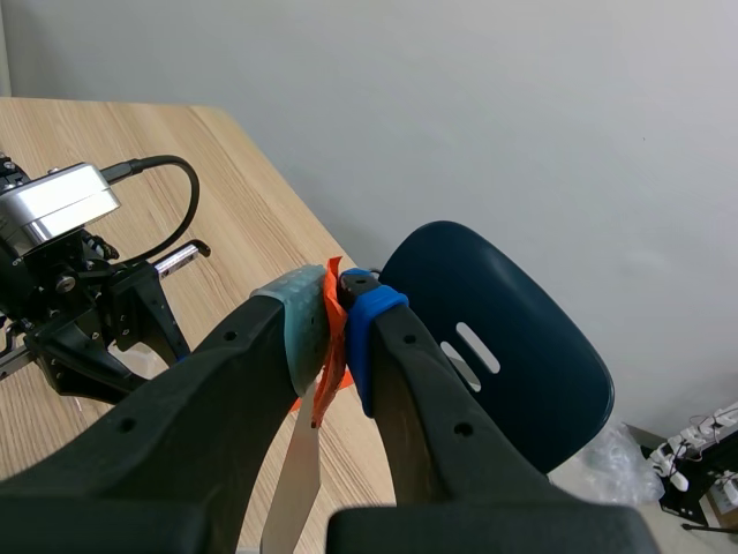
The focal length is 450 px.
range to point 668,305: 129.2 centimetres.
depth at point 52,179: 19.1 centimetres.
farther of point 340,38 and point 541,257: Point 541,257.
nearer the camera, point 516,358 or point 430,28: Point 516,358.
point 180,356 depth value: 24.9 centimetres.
